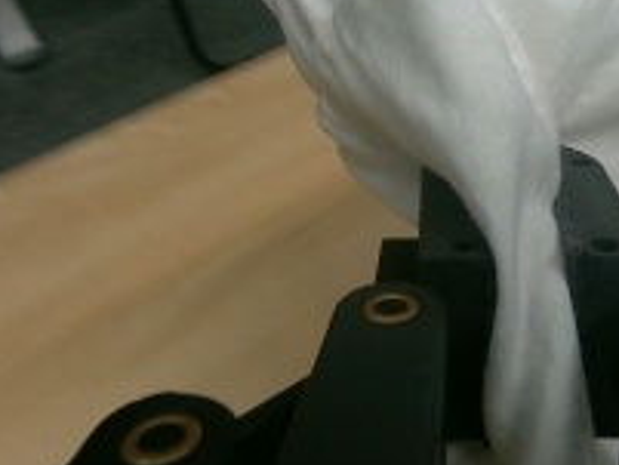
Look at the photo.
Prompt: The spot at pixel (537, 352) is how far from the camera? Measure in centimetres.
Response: 7.6cm

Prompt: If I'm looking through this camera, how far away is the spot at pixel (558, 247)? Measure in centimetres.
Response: 8.0cm

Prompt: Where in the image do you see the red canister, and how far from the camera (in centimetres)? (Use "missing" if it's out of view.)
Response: missing

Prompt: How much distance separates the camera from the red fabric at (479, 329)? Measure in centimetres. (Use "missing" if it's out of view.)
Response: missing

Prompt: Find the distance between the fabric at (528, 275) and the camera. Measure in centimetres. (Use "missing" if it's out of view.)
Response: 7.8cm

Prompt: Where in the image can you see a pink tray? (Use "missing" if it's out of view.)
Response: missing

